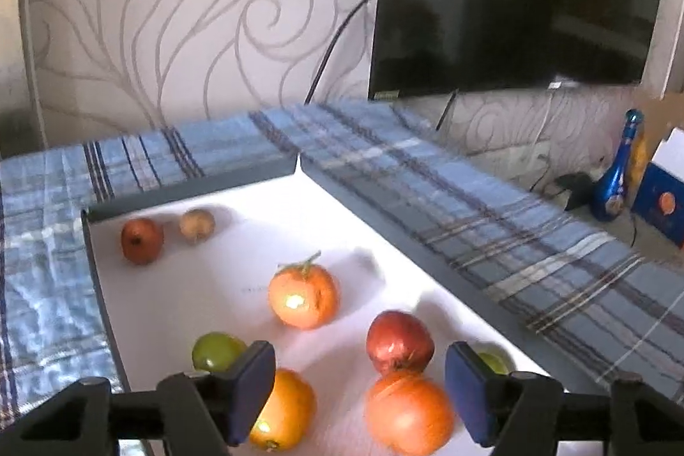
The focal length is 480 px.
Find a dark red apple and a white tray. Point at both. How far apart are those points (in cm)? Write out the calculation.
Dark red apple: pixel (400, 340), depth ≈ 22.4 cm
White tray: pixel (208, 281), depth ≈ 29.5 cm
Offset across the image ≈ 11.8 cm
Depth offset = 29.5 − 22.4 = 7.1 cm
Straight-line distance = √(offset across the image² + depth offset²) = √(11.8² + 7.1²) = 13.8 cm
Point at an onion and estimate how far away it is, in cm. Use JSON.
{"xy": [408, 412], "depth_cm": 18.8}
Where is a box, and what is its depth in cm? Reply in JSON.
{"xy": [682, 197], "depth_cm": 109.8}
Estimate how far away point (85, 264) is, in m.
0.300
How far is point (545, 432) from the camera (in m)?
0.075
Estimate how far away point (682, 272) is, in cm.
35.9
